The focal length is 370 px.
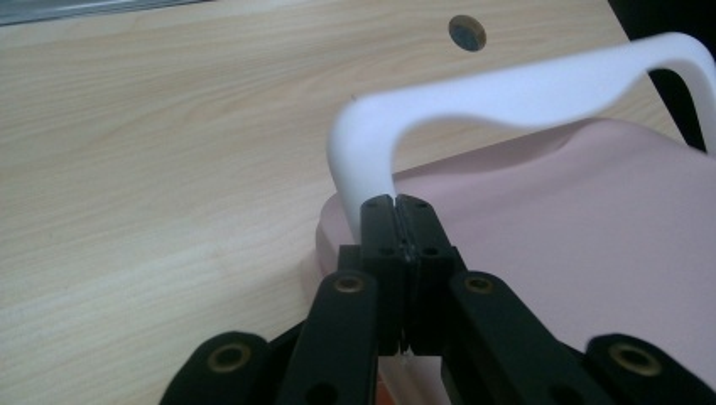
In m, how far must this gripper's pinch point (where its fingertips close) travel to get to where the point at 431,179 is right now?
0.083

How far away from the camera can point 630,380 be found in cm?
5.4

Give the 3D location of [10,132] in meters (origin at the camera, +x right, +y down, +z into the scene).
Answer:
(-0.265, -0.054, 0.278)

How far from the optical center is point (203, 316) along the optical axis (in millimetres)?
283

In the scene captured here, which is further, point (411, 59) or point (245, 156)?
point (411, 59)

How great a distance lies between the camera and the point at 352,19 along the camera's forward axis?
0.384 meters

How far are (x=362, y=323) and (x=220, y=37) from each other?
13.92 inches

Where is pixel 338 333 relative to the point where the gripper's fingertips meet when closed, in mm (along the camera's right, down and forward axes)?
(-13, 14, -53)

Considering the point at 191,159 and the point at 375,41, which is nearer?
the point at 191,159

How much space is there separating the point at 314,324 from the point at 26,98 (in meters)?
0.353

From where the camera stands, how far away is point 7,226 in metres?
0.263

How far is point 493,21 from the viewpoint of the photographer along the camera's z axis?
43.8 centimetres

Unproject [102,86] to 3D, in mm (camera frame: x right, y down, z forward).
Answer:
(-213, -97, 303)

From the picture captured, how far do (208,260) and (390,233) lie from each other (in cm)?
24.4

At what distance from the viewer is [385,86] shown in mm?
375

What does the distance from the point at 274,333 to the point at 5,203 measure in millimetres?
219

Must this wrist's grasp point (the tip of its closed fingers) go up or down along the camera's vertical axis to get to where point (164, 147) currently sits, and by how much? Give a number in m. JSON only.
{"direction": "up", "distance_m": 0.054}

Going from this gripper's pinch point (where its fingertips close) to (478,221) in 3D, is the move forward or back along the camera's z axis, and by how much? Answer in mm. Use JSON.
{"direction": "forward", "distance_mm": 71}

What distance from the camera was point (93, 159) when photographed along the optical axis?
11.35 inches

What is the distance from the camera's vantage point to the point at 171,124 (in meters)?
0.311

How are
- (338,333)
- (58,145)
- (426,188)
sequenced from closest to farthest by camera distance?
(338,333) → (426,188) → (58,145)

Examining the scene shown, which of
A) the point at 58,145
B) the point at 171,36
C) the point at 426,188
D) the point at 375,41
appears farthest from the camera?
the point at 375,41

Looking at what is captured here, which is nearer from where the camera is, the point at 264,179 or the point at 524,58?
the point at 264,179

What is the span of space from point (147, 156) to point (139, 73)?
0.076m

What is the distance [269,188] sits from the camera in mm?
320

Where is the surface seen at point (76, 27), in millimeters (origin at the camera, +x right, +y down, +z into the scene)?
(-239, -149, 309)

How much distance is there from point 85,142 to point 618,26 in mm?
641
